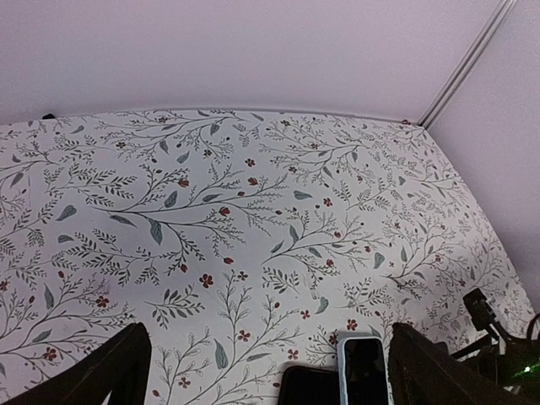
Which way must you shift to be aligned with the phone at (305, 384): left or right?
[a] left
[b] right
b
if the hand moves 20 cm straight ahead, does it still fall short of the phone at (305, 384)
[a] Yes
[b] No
b
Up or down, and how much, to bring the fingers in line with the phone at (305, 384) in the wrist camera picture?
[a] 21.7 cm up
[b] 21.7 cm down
b
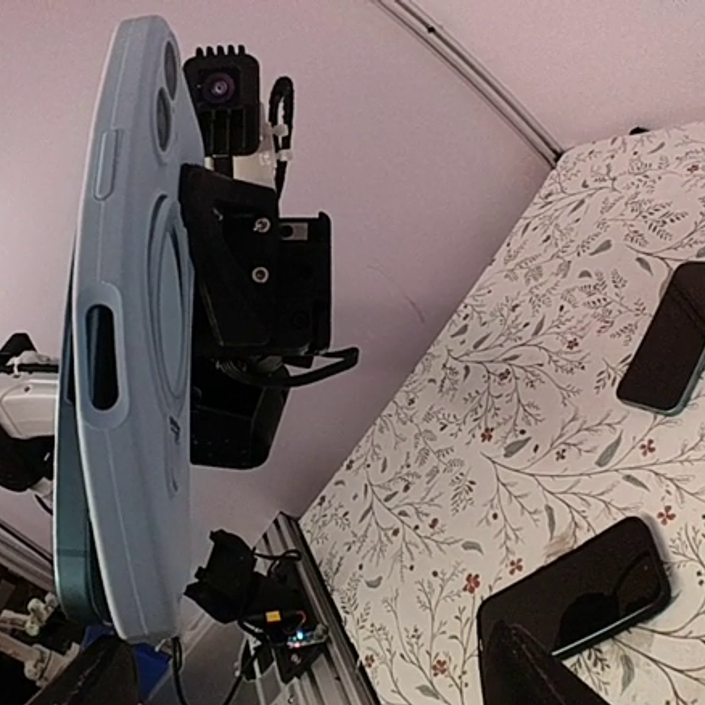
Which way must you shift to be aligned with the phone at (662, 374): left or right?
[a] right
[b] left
a
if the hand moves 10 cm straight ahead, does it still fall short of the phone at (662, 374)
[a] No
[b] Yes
b
